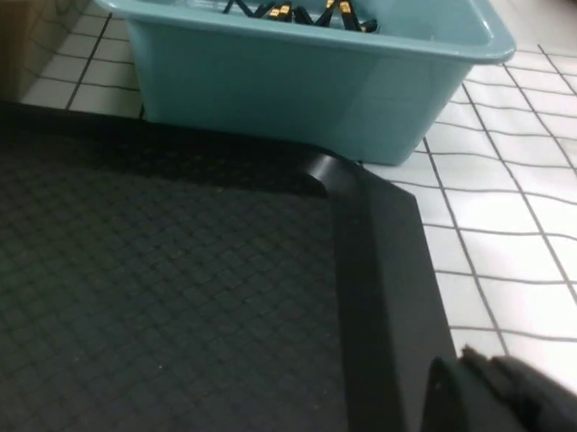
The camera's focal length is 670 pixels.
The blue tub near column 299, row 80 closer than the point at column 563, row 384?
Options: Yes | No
No
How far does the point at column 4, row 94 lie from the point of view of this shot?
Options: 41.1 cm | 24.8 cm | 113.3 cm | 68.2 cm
41.1 cm
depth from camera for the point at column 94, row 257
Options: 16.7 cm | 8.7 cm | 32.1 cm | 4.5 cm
32.1 cm
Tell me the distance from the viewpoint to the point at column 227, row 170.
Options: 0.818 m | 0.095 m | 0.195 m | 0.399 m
0.399 m
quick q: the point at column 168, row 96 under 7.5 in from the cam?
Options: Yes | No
No
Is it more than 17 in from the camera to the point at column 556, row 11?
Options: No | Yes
Yes
